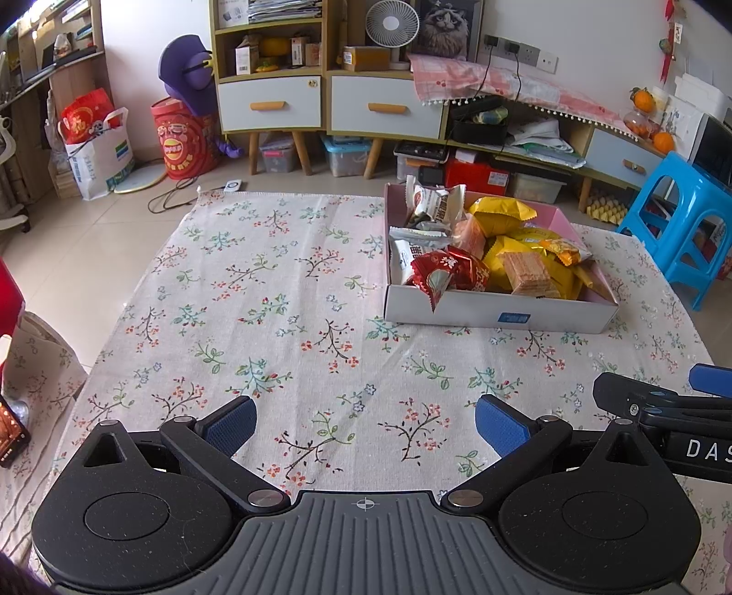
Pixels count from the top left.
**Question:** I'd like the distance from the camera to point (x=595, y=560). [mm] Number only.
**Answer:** 35

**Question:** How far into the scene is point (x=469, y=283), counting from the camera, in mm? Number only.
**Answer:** 297

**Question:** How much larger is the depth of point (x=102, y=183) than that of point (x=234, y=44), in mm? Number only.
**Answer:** 298

